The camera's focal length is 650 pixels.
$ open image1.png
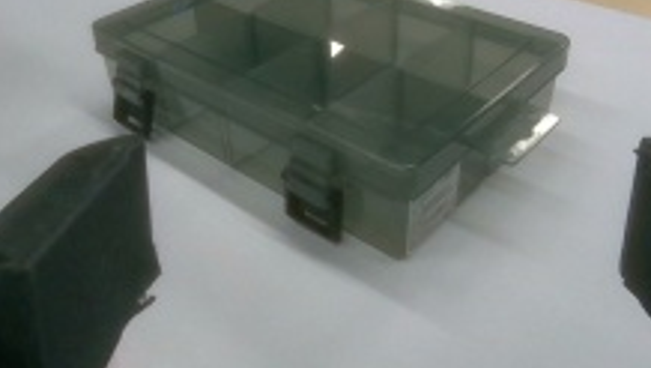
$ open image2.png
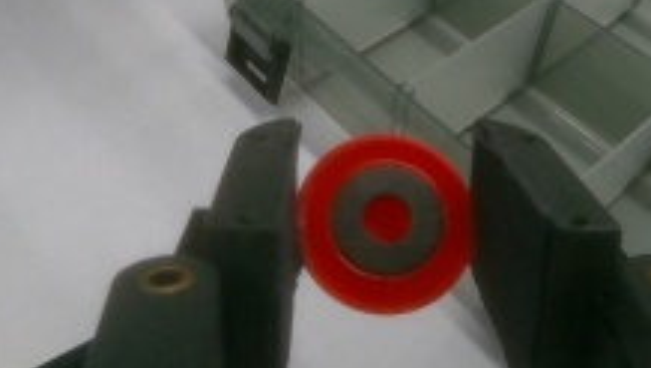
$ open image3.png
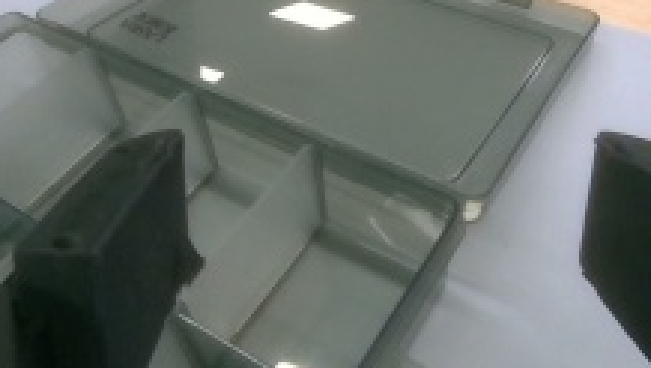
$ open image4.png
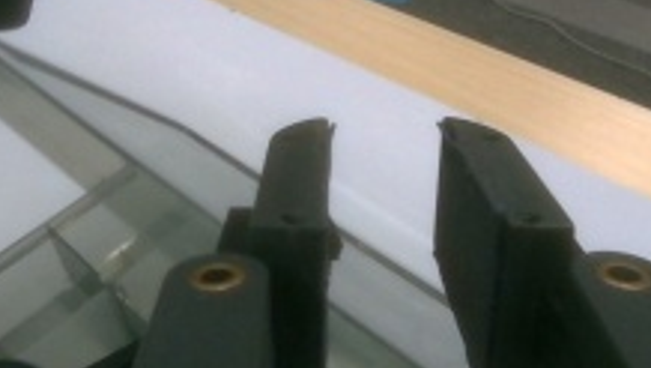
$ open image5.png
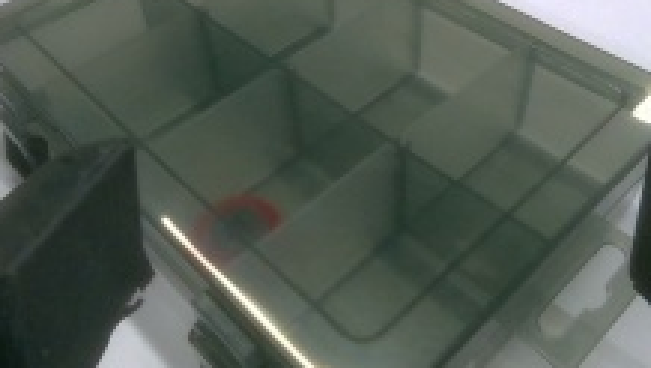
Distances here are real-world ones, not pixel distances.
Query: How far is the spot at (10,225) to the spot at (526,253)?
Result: Approximately 11.7cm.
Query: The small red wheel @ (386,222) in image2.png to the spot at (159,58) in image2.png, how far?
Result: I get 17.0cm.
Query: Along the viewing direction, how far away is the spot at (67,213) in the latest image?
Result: That's 7.5cm.
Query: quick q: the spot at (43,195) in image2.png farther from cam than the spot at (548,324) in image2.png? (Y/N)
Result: Y.
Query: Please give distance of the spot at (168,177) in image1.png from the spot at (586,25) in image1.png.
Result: They're about 27.8cm apart.
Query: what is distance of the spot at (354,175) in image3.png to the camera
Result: I'd say 19.1cm.
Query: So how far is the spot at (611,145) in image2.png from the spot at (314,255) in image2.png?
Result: It comes to 15.1cm.
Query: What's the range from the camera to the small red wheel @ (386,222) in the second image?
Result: About 9.1cm from the camera.
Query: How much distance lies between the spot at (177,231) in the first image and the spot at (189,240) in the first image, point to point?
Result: Approximately 0.7cm.
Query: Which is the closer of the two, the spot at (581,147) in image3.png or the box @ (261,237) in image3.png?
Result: The box @ (261,237) in image3.png is the nearer one.
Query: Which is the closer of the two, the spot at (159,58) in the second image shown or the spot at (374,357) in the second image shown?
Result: I'd say the spot at (374,357) in the second image shown.
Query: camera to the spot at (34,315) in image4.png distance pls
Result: Estimated at 27.4cm.
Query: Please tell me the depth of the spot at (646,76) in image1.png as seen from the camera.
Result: Approximately 35.5cm.
